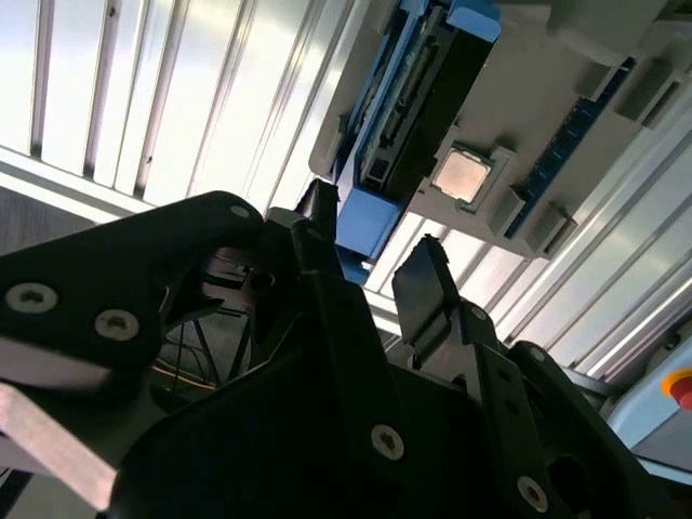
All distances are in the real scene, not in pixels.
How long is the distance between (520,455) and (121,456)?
0.063 meters

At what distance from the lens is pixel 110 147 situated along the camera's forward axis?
326 millimetres

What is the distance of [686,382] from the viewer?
1.230 feet

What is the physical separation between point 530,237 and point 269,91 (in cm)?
22.7

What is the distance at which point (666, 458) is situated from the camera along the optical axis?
451mm

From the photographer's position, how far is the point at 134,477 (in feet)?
0.174

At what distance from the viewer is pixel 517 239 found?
1.133 ft

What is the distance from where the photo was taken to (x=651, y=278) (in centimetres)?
37.5

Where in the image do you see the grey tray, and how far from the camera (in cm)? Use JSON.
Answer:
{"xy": [562, 75], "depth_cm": 28.1}

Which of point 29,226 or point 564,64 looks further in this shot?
point 29,226

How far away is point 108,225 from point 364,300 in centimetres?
5.3

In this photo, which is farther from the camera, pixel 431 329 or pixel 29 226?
pixel 29 226

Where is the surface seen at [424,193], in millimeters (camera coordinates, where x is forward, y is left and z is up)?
(321, -60, 48)

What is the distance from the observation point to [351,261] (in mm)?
185

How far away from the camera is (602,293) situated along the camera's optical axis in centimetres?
38.7

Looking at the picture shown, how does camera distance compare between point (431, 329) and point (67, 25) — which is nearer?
point (431, 329)

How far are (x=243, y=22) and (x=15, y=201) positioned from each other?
4.484 ft

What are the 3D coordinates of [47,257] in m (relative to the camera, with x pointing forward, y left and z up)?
(0.070, 0.049, 0.000)
